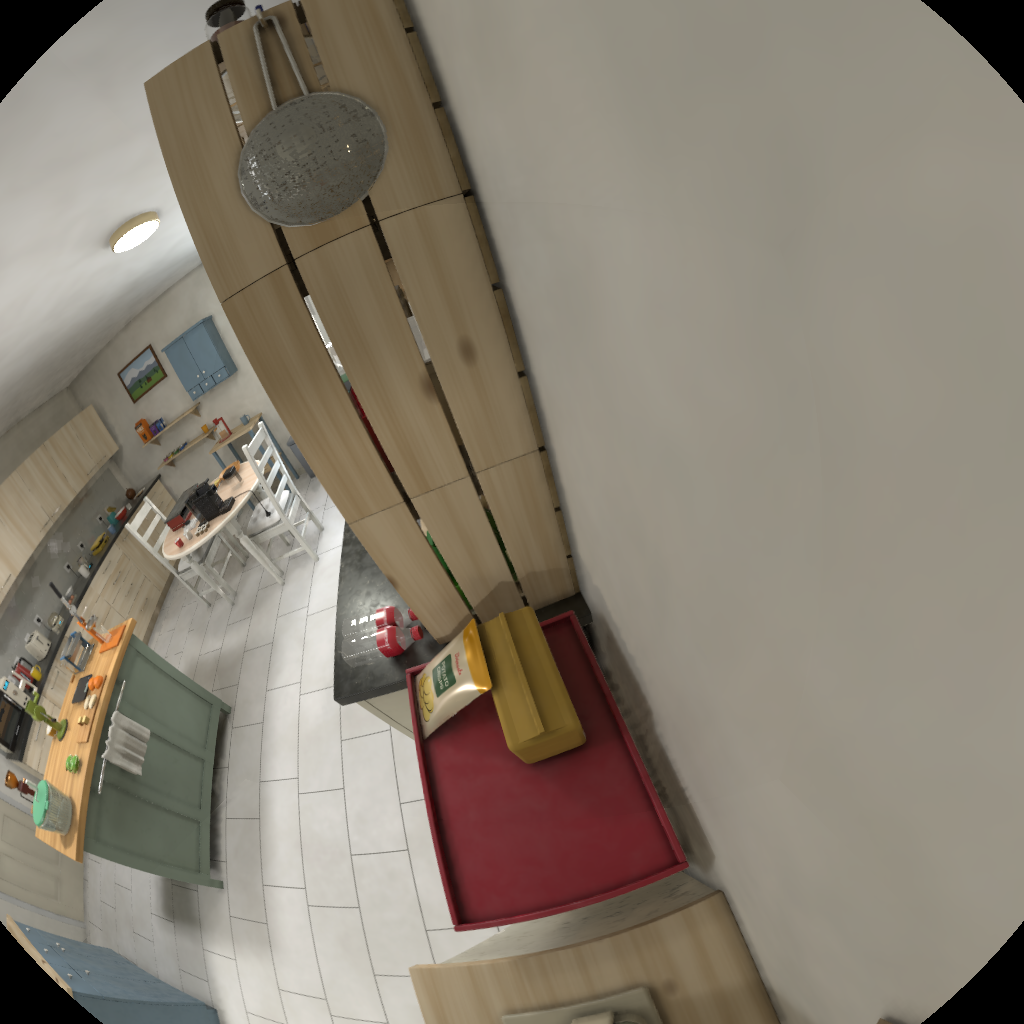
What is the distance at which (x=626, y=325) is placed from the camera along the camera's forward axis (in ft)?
0.682

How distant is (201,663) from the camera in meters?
2.214

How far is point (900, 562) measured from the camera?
79 mm

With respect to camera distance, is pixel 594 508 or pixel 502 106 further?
pixel 594 508

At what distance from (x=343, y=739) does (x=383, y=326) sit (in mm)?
1935

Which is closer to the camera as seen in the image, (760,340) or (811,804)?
(760,340)

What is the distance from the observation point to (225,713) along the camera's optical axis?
182.7cm

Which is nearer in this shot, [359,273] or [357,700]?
[359,273]

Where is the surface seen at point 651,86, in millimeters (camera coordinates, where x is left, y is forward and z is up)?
(-52, 78, 159)

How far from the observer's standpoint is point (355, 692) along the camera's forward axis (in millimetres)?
801

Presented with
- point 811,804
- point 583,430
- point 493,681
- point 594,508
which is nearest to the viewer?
point 811,804

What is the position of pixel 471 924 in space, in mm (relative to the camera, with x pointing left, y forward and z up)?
(60, 355, -615)

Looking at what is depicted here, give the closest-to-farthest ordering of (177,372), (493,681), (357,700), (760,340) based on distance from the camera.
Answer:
(760,340) → (493,681) → (357,700) → (177,372)

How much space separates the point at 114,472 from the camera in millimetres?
3005

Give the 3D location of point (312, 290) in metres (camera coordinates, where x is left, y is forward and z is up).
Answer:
(0.242, 0.385, 0.269)

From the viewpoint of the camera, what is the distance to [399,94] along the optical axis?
257 millimetres

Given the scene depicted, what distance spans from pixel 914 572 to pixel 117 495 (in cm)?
561.0

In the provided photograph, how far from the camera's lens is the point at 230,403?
3263 mm

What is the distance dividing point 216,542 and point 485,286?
3358 millimetres

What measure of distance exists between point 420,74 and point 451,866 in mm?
1094

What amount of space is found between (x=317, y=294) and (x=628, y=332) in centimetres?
38.8

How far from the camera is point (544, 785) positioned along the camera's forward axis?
1.736ft

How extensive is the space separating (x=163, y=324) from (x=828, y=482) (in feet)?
15.372
